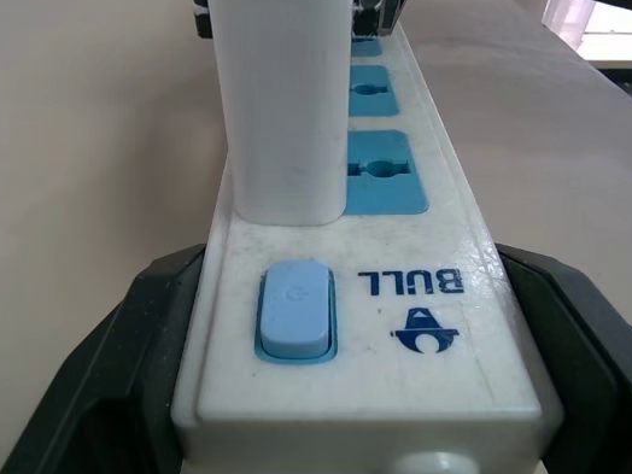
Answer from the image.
How far is the white charger @ x=279, y=80 away from pixel x=427, y=375? Tell me briefly.

Just about 5.0 cm.

What's the as-the-crow-flies distance from the power strip @ x=396, y=333 to pixel x=238, y=310? Tell me briefly.

Straight line: 2.6 cm.

Of pixel x=540, y=127 and the white charger @ x=279, y=80, which has the smaller depth? Tell me briefly.

The white charger @ x=279, y=80 is closer to the camera.

Is the distance from the camera to pixel x=407, y=199 greater than the distance to the power strip @ x=396, y=333? Yes or no?

Yes.

Work out how much farther pixel x=443, y=174 lies from the camera than pixel x=259, y=434 does. Tell me briefly.

By about 4.1 cm.

